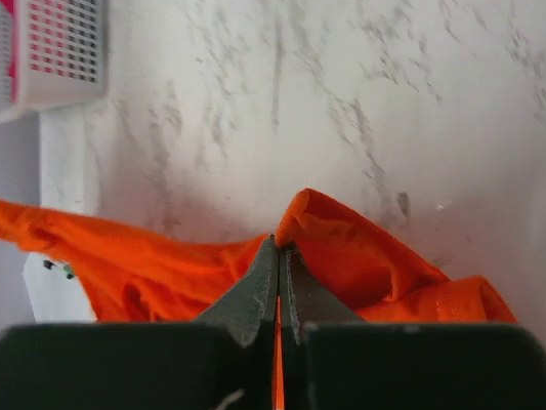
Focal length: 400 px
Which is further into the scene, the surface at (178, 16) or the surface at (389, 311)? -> surface at (178, 16)
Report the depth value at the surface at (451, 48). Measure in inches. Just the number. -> 8.3
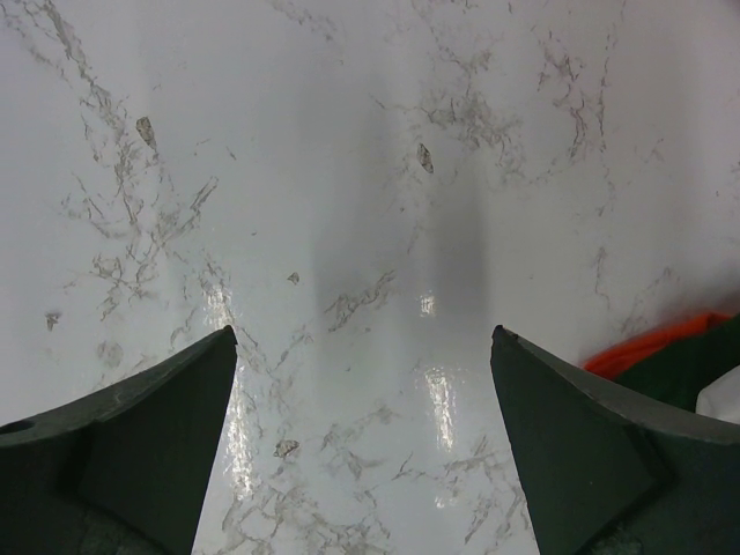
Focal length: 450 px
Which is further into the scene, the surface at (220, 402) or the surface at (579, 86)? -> surface at (579, 86)
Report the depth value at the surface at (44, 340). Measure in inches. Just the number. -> 8.5
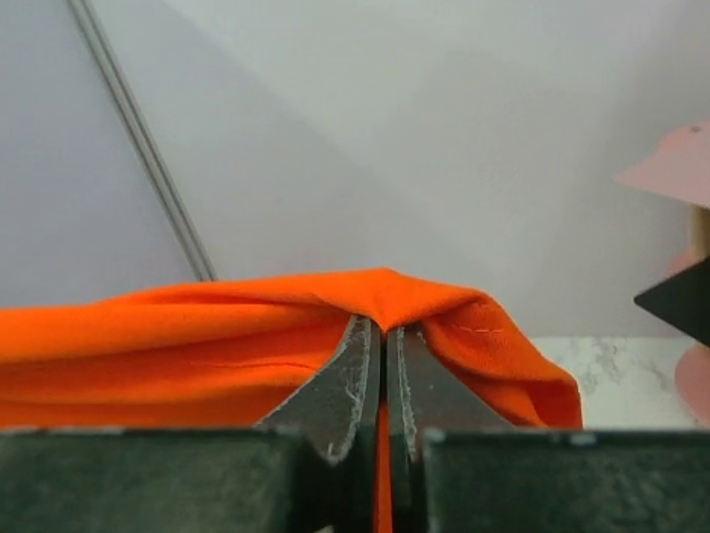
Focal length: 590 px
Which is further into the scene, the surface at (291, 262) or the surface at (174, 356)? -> surface at (291, 262)
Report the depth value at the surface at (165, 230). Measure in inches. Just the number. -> 47.3
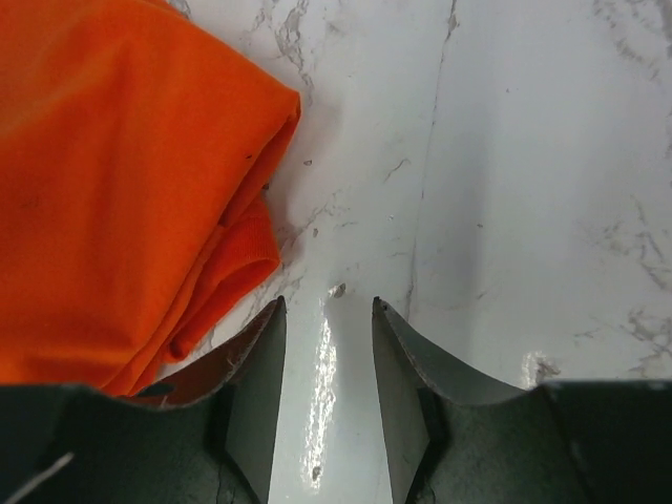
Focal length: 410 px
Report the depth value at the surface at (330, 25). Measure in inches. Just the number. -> 7.3
